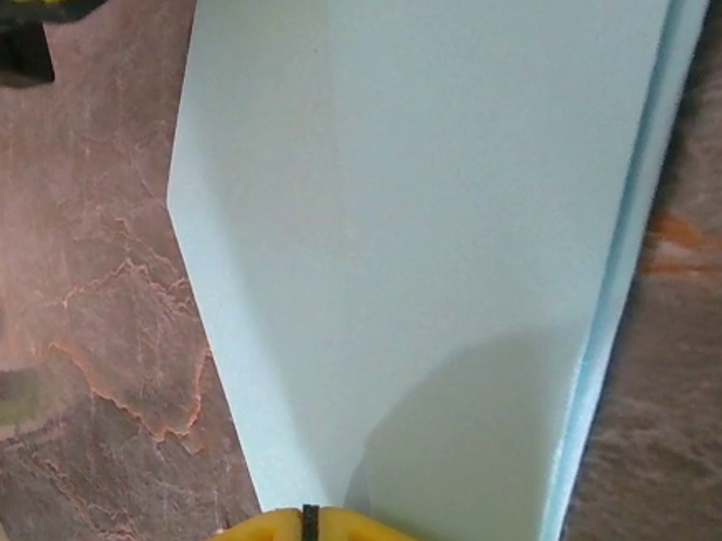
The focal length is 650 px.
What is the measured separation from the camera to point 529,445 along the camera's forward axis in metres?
0.073

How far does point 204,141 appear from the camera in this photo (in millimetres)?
125

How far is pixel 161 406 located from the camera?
0.142 m

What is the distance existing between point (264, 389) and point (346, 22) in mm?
61

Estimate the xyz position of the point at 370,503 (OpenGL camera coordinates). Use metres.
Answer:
(0.001, -0.034, -0.092)

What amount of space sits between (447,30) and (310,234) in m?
0.036

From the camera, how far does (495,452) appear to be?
0.076m

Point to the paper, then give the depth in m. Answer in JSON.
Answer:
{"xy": [428, 191], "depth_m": 0.084}

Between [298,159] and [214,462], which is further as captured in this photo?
[214,462]

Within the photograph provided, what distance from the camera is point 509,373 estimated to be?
75mm

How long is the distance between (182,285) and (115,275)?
3.7 cm

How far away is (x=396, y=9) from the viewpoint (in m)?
0.087

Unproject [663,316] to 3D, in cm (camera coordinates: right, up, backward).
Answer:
(2.9, -0.4, -6.3)

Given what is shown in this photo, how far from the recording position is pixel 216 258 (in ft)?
0.402

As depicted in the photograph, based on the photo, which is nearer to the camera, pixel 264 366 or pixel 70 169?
pixel 264 366

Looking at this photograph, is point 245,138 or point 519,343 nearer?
point 519,343

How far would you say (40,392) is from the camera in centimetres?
21.2
